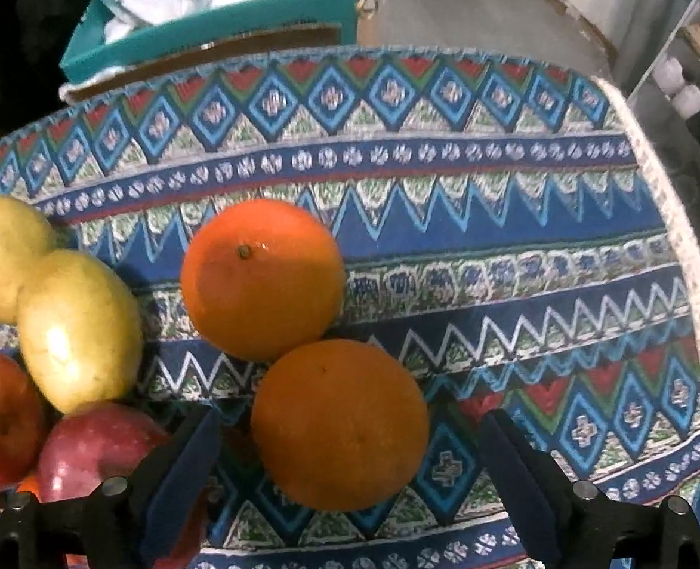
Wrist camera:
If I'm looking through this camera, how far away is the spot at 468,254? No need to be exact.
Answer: Approx. 18 cm
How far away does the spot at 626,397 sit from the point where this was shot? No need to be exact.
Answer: Approx. 15 cm
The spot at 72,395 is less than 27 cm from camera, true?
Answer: Yes
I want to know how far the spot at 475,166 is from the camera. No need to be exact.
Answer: Approx. 20 cm
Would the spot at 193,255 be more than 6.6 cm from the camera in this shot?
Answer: Yes
